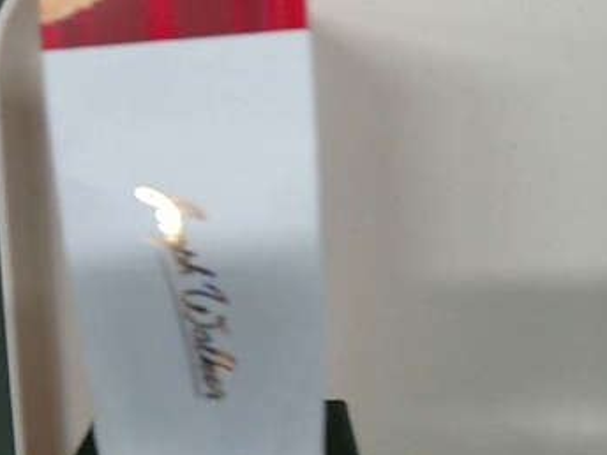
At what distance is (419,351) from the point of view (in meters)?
0.19

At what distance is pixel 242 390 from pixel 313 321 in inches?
0.57

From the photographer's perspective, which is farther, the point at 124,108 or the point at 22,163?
the point at 22,163

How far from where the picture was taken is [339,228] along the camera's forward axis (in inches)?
7.25

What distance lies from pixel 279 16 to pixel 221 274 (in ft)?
0.12

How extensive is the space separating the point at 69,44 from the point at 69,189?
0.02m

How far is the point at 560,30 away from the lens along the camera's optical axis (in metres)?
0.18

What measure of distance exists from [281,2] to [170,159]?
26 millimetres

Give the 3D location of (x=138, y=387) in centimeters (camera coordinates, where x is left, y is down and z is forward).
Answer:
(2.4, 2.3, 10.0)

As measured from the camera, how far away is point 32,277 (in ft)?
0.61

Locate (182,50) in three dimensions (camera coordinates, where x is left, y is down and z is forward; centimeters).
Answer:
(1.6, -2.4, 9.0)

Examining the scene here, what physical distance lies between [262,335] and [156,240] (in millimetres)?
21

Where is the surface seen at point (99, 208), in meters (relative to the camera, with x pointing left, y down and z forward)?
(0.028, -0.003, 0.093)

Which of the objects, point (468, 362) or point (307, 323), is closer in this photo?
point (307, 323)

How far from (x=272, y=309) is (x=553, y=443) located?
12.6 cm

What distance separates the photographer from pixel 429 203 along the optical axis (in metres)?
0.18

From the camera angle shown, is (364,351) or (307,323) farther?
(364,351)

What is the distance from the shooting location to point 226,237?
0.10m

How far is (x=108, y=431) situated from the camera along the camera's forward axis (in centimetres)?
10.3

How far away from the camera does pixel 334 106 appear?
0.591 ft

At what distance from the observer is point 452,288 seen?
0.19 m
